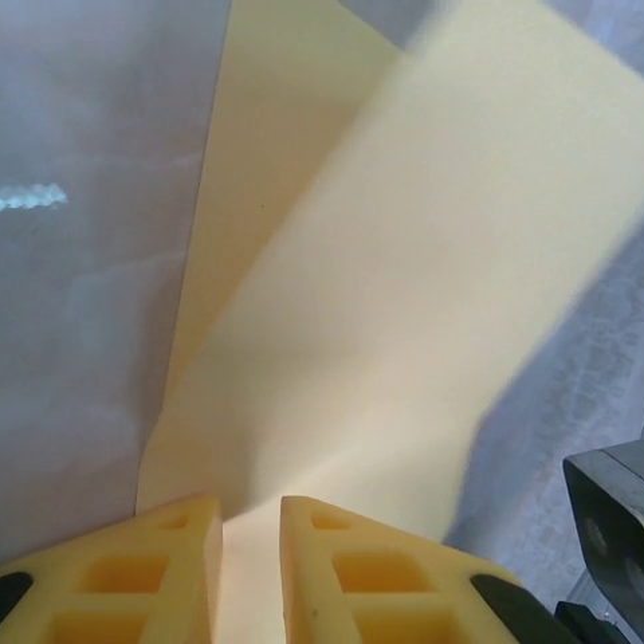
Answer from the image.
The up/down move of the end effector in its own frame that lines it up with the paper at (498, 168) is 5 centimetres up.
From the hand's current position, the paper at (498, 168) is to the right.
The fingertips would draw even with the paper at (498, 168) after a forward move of 8 centimetres.
